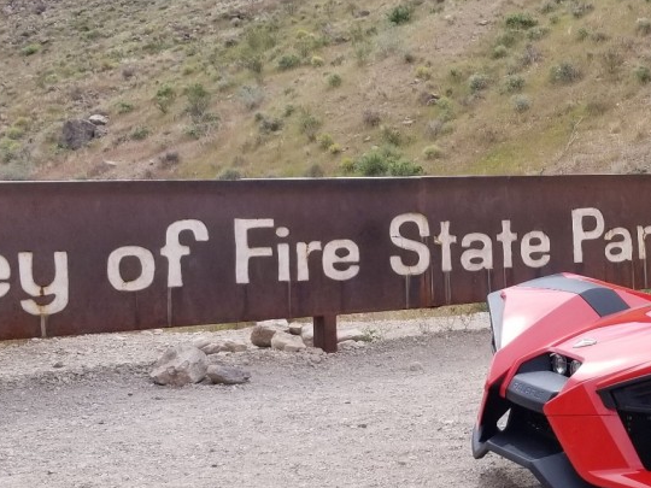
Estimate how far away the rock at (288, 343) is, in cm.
927.3
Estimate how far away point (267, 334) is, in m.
9.50
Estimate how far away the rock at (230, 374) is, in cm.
782.2
